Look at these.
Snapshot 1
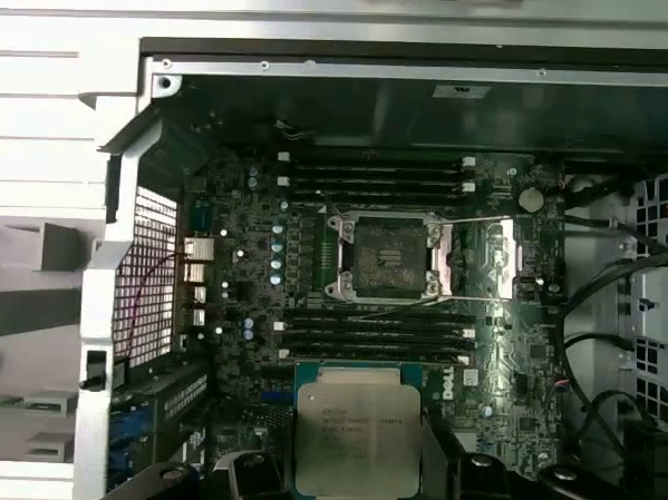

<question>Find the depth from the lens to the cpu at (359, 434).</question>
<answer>Around 150mm</answer>
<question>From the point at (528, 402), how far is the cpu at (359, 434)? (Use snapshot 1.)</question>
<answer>Around 260mm</answer>
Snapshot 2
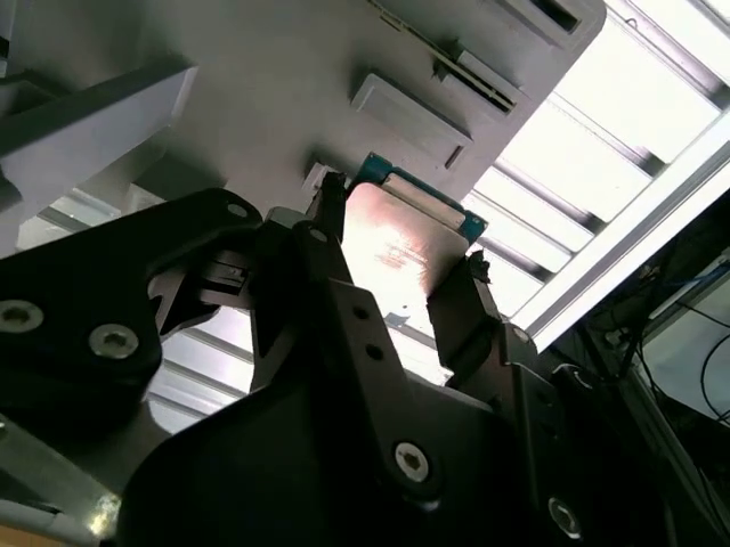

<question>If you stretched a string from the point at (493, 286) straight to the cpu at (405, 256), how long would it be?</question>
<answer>Around 144mm</answer>
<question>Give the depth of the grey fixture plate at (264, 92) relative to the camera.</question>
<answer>Around 209mm</answer>
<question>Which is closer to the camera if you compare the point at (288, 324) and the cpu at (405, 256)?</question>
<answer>The point at (288, 324)</answer>
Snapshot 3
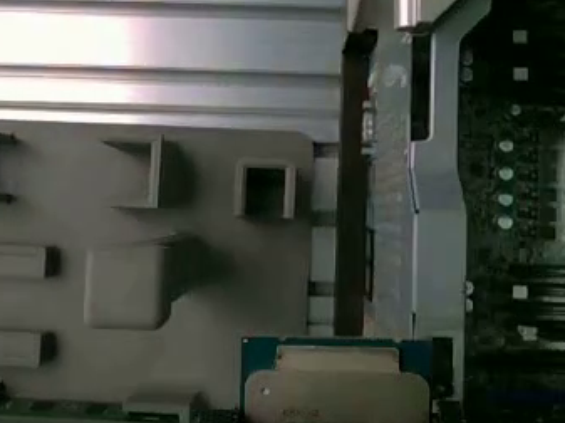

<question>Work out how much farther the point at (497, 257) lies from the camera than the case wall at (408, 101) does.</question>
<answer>Around 130mm</answer>
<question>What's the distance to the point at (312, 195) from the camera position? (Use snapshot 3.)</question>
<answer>Around 382mm</answer>
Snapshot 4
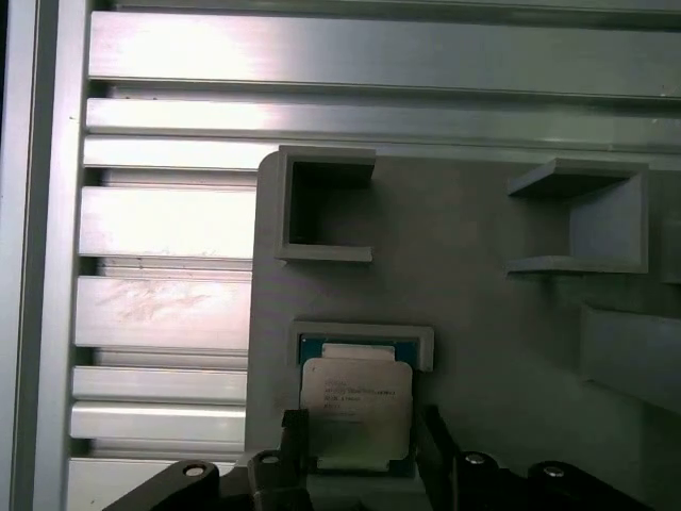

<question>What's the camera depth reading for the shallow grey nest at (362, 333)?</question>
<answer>Around 167mm</answer>
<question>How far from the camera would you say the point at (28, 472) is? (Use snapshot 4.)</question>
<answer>Around 182mm</answer>
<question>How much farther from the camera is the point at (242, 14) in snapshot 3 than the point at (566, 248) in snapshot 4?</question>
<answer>206mm</answer>
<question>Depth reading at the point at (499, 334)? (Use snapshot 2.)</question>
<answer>Around 118mm</answer>
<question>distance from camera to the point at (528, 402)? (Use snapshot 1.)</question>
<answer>Around 355mm</answer>
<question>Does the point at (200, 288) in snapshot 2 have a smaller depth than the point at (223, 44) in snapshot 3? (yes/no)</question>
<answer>Yes</answer>
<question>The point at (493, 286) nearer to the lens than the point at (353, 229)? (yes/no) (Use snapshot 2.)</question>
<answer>No</answer>
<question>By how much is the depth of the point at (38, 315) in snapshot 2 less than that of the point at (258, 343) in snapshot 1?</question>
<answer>297mm</answer>
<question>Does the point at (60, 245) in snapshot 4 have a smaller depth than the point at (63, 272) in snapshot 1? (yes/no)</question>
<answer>Yes</answer>
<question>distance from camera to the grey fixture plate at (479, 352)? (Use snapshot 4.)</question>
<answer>Around 178mm</answer>
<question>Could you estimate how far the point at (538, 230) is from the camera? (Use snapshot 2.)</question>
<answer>Around 252mm</answer>
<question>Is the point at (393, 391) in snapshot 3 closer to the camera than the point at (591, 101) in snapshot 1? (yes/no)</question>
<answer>Yes</answer>
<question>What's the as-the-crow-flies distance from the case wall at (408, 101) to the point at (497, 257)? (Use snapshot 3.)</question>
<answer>Around 162mm</answer>
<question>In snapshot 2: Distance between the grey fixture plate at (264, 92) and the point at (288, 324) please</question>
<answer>Around 150mm</answer>
